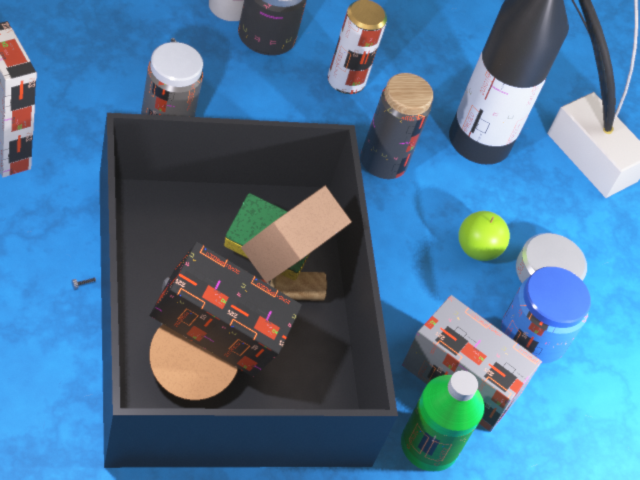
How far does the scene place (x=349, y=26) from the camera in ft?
5.995

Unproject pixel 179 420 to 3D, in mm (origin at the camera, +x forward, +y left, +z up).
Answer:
(1462, 145, -186)

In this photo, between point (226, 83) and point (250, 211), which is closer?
point (250, 211)

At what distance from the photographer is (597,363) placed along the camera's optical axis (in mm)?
1744

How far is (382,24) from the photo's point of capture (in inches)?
71.83

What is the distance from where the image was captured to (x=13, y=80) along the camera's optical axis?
62.72 inches

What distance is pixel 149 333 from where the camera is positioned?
1.638m

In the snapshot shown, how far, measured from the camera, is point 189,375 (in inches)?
62.05

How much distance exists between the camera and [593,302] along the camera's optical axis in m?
1.798

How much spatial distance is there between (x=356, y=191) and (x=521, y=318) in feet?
0.810

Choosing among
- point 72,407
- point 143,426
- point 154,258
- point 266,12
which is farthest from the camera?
point 266,12

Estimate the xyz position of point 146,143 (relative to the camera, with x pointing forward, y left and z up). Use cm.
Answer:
(170.7, 20.9, 11.6)

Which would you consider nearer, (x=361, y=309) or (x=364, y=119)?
(x=361, y=309)

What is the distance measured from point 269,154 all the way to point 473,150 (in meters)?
0.296

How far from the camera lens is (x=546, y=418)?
1682mm

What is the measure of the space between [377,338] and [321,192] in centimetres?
17.7

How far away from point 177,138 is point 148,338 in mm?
247
